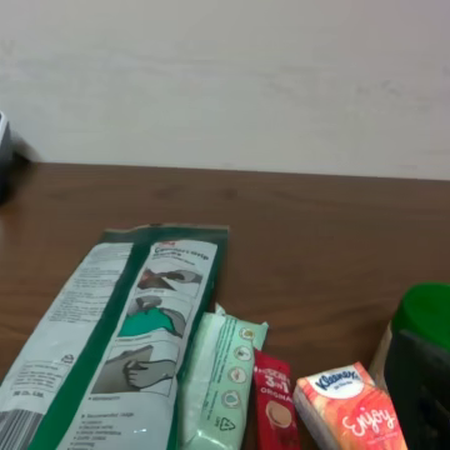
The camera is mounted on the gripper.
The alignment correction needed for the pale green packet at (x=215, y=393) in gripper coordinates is 0.026 m right and 0.137 m down.
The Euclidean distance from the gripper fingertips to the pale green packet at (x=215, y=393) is 0.184 m.
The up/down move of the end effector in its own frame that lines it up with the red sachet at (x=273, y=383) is 0.144 m down.
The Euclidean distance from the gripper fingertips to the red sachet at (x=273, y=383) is 0.209 m.
